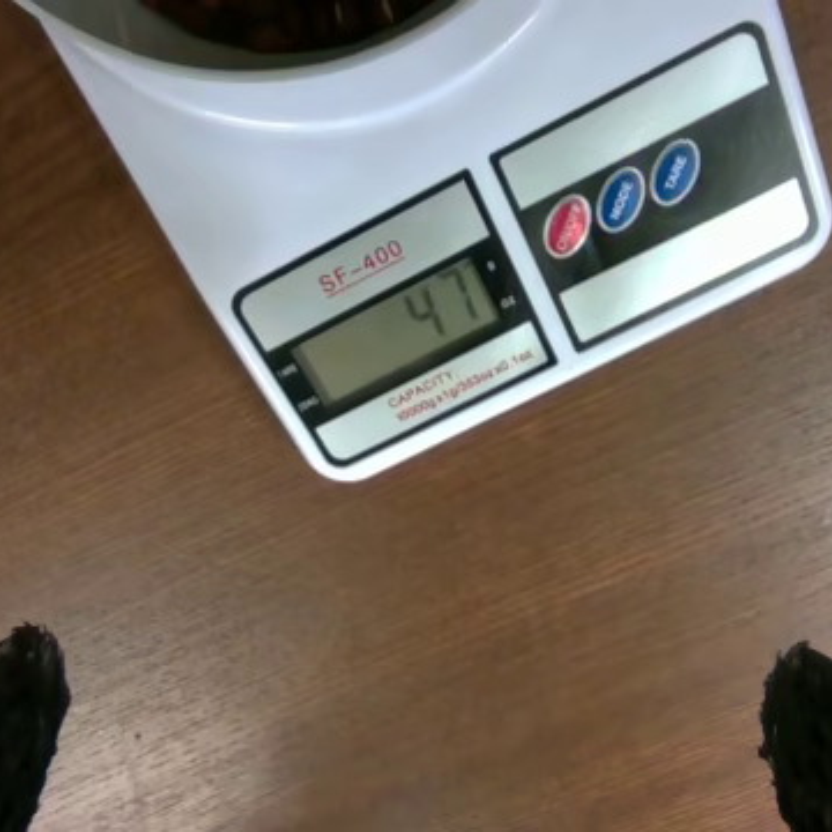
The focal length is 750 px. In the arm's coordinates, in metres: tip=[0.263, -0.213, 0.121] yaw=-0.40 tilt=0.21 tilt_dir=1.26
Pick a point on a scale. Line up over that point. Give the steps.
Scale: pixel (451, 255)
Spot straight below the gripper: (433, 438)
Error right in the picture: about 0.003 m
Error up in the picture: about 0.049 m
Picture right, in the arm's axes = (cos(yaw), sin(yaw)) = (cos(-0.40), sin(-0.40)) = (0.921, -0.389)
Picture up, in the arm's axes = (-sin(yaw), cos(yaw)) = (0.389, 0.921)
Move = error right * picture right + error up * picture up = 0.003 * (0.921, -0.389) + 0.049 * (0.389, 0.921) = (0.022, 0.044) m
Target = tip + move = (0.263, -0.213) + (0.022, 0.044) = (0.285, -0.169) m
Length of the move = sqrt(0.022^2 + 0.044^2) = 0.049 m
Lined up before moving (within 0.02 m)? 0.049 >= 0.02, so no
